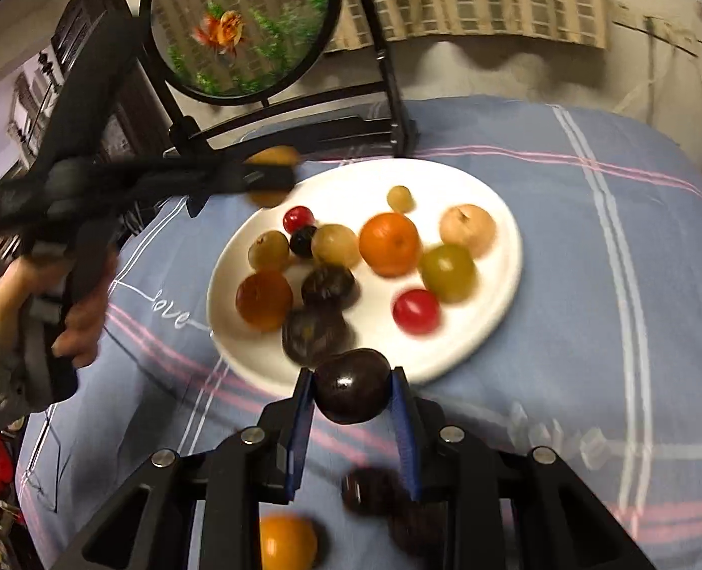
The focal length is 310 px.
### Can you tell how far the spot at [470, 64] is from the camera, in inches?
About 27.8 inches

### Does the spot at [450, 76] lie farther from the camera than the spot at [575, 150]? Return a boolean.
True

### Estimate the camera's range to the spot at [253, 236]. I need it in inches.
About 11.9 inches

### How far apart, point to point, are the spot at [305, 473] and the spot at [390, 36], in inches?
About 36.3 inches

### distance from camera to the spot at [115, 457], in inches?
About 7.8 inches

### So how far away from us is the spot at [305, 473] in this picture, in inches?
About 6.5 inches

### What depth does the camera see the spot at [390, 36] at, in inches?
About 24.7 inches

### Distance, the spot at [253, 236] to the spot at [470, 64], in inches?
About 34.2 inches

